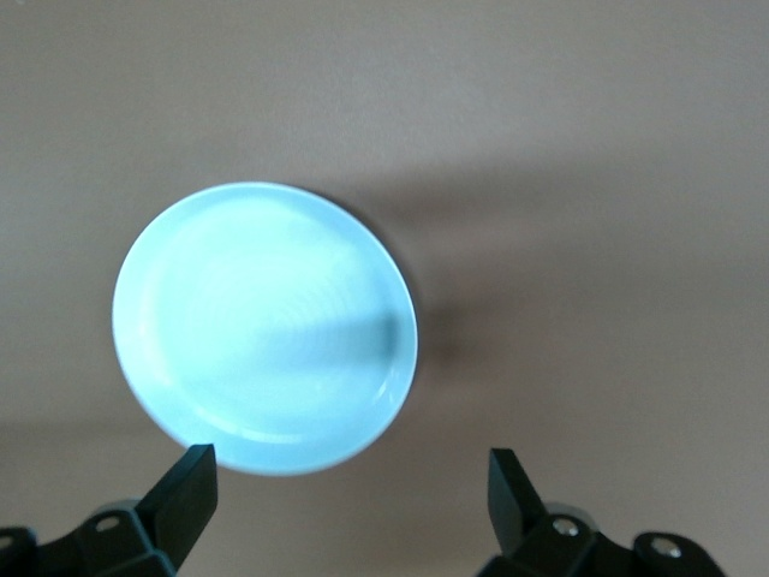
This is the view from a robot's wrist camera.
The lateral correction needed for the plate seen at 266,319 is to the left.
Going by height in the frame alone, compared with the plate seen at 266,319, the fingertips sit lower.
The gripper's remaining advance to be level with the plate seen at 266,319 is 13.2cm.
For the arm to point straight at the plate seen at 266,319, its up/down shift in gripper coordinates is 2.7cm up.
